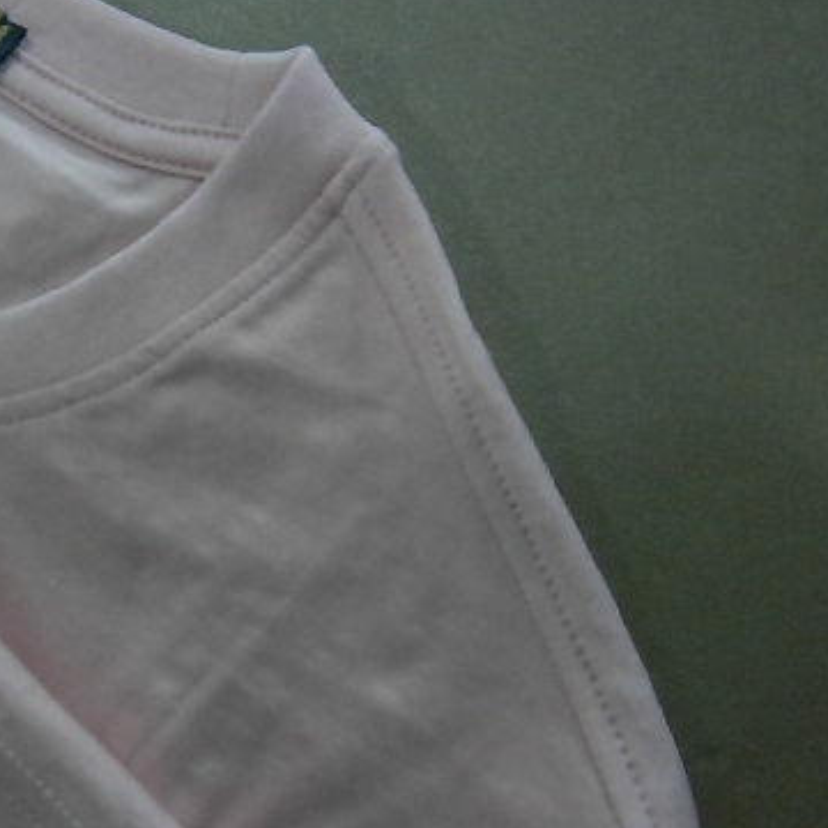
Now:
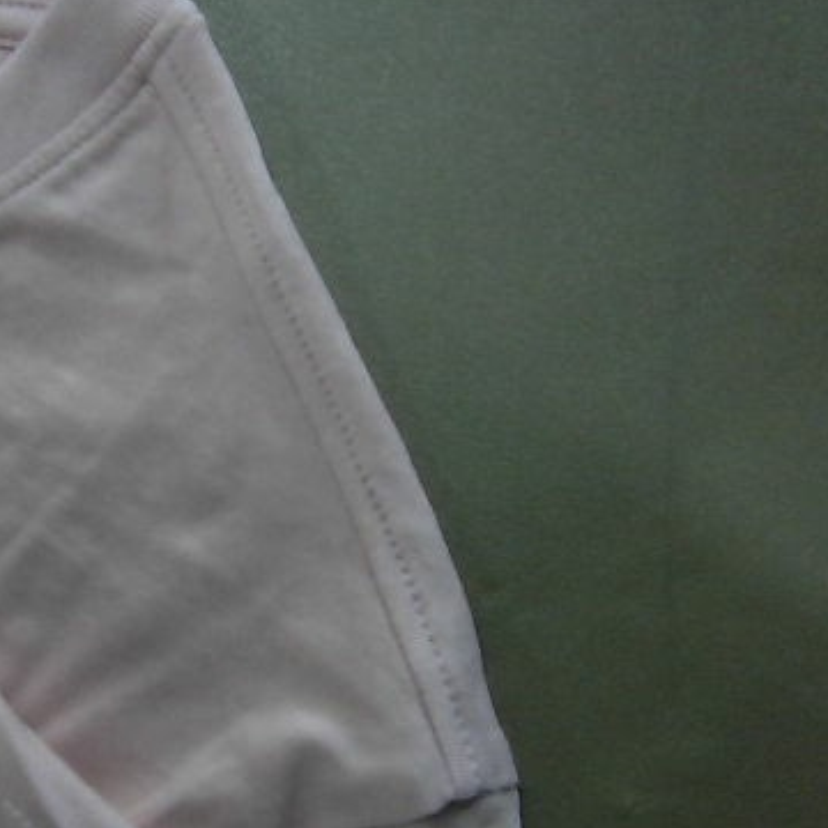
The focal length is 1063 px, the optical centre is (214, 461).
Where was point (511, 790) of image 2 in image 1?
out of view
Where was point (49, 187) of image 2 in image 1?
[237, 323]
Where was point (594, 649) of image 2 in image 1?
[824, 825]
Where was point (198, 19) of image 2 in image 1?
[392, 152]
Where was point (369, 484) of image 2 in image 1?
[576, 639]
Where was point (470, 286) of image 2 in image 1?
[684, 434]
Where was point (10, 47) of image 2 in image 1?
[195, 177]
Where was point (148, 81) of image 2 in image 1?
[338, 215]
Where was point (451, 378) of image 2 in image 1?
[665, 530]
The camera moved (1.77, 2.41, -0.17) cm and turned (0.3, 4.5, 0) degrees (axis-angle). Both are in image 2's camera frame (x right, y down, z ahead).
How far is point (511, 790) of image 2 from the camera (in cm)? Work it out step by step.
In image 1: out of view, so can't triangulate
Depth by eye ≈ 15.6 cm
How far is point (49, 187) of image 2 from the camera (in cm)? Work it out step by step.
In image 1: (237, 323)
Lens distortion: small
Without the rotation = (237, 323) rotated by (-0.3, -4.5, 0) degrees = (153, 328)
Disparity in y = 328 - 187 = 141 px
Pixels from centre = 328 - 461 = -133 px
Depth = (focal length × move down - pixels from centre × move ahead) / disparity = (1063 × 2.41 - (-133) × (-0.17)) / 141 = (2561.83 - 22.61) / 141 = 2539.22 / 141 = 18.0 cm
